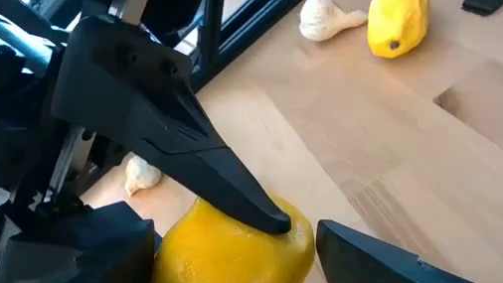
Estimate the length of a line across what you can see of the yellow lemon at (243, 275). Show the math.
True size: about 4.4 cm
Endpoints: (154, 270), (303, 279)
Apparent size = sqrt((303 - 154)^2 + (279 - 270)^2) = 149 px
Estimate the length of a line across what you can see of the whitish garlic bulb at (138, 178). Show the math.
True size: about 3.7 cm
Endpoints: (126, 170), (150, 187)
Apparent size = sqrt((150 - 126)^2 + (187 - 170)^2) = 29 px
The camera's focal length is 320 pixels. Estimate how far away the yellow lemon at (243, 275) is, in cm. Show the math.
Distance from the camera = focal length * true size / apparent size = 320 * 4.4 / 149 = 9.4 cm
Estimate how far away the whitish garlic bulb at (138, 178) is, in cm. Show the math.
Distance from the camera = focal length * true size / apparent size = 320 * 3.7 / 29 = 40.8 cm
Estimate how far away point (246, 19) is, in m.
0.448
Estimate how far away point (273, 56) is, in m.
0.393
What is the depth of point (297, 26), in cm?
39.1
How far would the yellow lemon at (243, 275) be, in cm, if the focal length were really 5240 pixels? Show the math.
Distance from the camera = focal length * true size / apparent size = 5240 * 4.4 / 149 = 154.7 cm
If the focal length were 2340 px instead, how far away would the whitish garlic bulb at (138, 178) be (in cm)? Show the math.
Distance from the camera = focal length * true size / apparent size = 2340 * 3.7 / 29 = 298.6 cm
